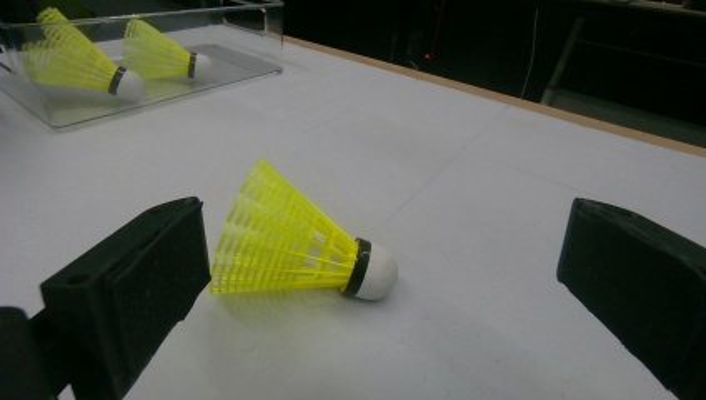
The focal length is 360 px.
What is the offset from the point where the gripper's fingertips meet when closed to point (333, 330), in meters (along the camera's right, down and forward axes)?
(-0.017, 0.052, 0.050)

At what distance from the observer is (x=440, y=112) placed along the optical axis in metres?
0.381

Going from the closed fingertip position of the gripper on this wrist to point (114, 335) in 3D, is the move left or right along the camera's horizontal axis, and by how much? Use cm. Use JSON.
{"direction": "left", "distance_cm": 4.7}

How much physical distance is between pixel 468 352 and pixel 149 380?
5.15 inches

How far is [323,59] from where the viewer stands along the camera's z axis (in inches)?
20.02

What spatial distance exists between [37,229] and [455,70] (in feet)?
6.096

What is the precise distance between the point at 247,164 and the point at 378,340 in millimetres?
166

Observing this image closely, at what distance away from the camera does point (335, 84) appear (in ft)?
1.400

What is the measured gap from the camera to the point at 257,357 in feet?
0.488

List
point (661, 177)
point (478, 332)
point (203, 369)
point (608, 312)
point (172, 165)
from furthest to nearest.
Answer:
point (661, 177) → point (172, 165) → point (478, 332) → point (203, 369) → point (608, 312)

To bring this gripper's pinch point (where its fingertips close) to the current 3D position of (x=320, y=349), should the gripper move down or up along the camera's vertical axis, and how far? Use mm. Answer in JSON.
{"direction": "down", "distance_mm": 57}

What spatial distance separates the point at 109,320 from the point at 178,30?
334 millimetres

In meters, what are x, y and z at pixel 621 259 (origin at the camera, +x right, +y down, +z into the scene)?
(0.056, 0.012, 0.074)

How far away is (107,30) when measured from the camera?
0.273 m

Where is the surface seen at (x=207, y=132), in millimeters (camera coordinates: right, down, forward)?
(-121, -56, 303)

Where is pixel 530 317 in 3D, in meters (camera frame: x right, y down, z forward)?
(0.088, 0.058, 0.178)

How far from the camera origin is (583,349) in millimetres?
166

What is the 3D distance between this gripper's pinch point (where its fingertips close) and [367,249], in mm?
54

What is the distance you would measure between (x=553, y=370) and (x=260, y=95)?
1.119ft

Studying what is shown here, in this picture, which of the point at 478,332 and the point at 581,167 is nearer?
the point at 478,332

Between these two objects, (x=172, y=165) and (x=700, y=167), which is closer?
(x=172, y=165)

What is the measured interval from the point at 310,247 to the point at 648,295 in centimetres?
11.8

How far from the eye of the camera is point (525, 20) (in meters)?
1.447

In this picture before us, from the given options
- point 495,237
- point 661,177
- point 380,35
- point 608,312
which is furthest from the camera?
point 380,35

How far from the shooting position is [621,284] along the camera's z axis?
7.5 cm

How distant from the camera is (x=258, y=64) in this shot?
411 mm

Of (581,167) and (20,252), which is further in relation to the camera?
(581,167)
